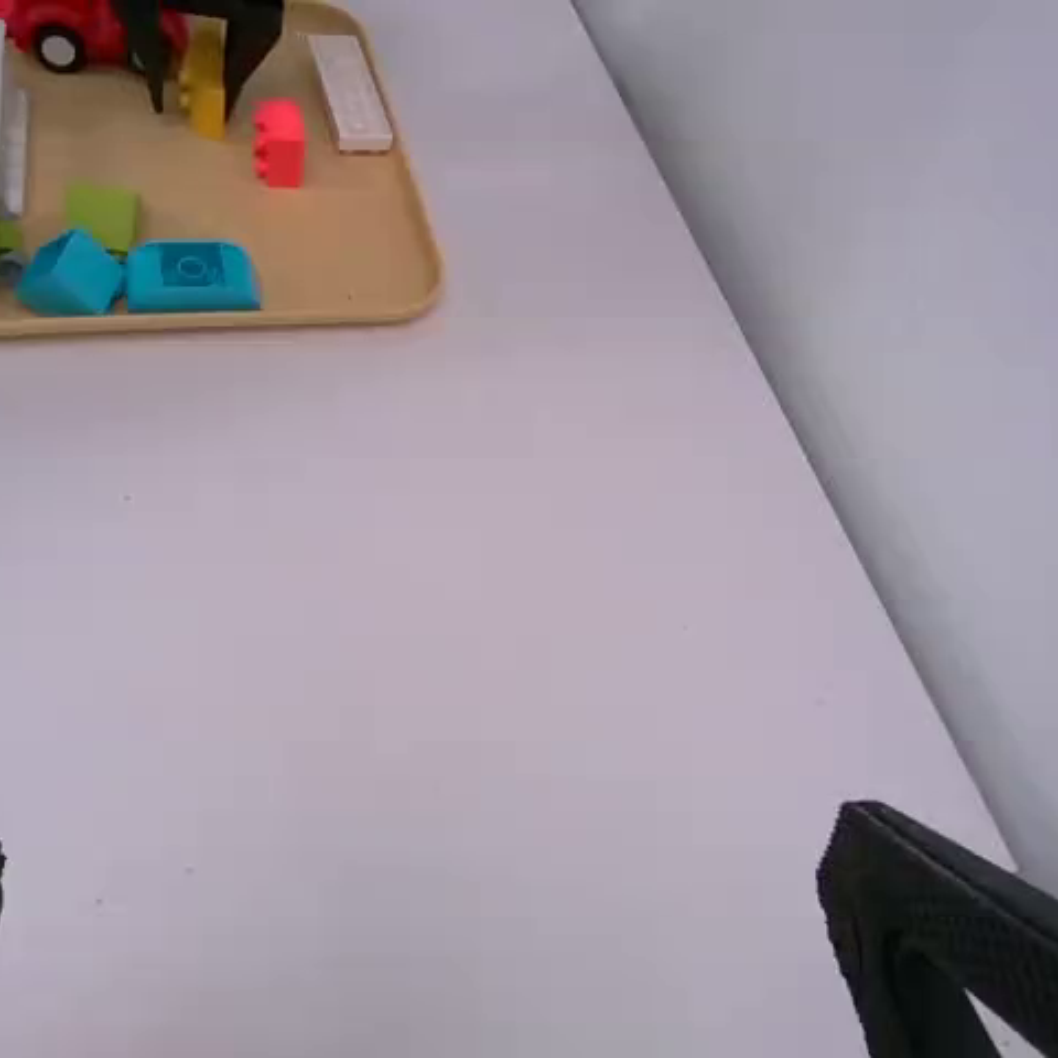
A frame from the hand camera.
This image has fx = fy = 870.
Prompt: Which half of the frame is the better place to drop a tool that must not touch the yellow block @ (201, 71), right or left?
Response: right

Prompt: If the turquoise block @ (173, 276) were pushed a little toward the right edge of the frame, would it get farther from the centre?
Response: no

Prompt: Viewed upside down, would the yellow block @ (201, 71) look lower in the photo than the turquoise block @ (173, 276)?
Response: yes

